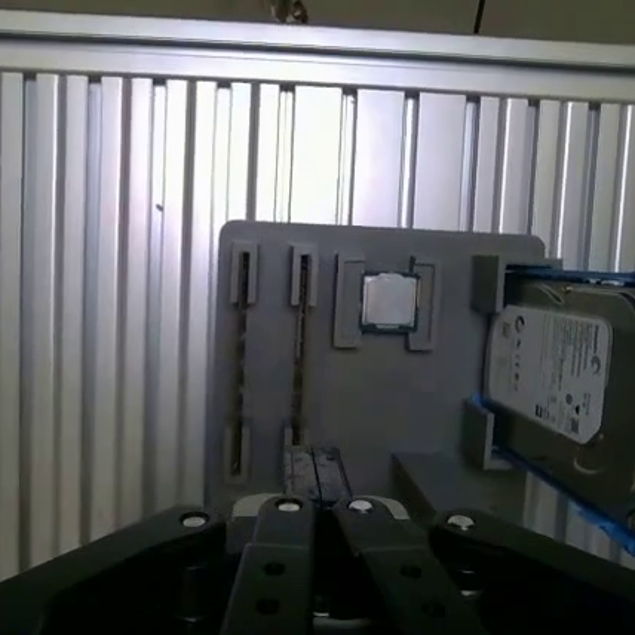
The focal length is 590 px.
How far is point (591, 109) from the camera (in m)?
0.377
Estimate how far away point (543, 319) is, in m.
0.304
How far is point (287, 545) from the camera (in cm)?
10.1
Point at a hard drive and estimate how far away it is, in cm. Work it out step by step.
Location: (588, 392)
Edges: (572, 497), (610, 280)
Span in pixels = sqrt((610 - 572)^2 + (497 - 280)^2) = 220 px
True span: about 10.4 cm
Distance from the camera = focal length * true span / span in pixels = 590 * 10.4 / 220 = 27.9 cm
